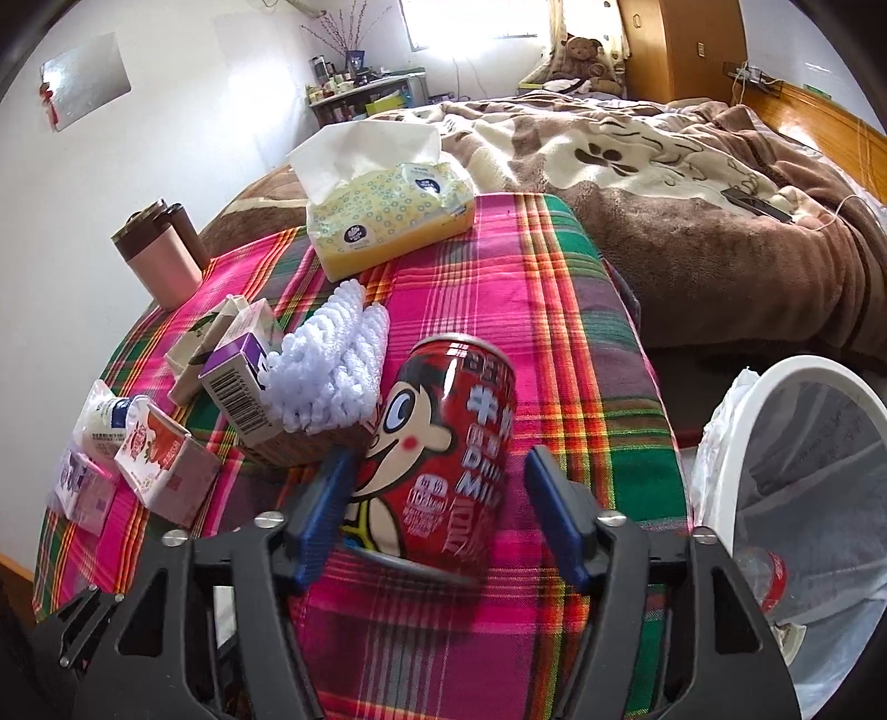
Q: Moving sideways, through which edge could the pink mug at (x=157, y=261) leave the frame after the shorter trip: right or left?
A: Left
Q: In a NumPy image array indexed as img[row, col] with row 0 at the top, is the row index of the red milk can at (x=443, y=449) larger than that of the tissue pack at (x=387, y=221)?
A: Yes
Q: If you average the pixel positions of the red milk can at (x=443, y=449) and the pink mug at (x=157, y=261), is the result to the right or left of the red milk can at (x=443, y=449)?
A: Left
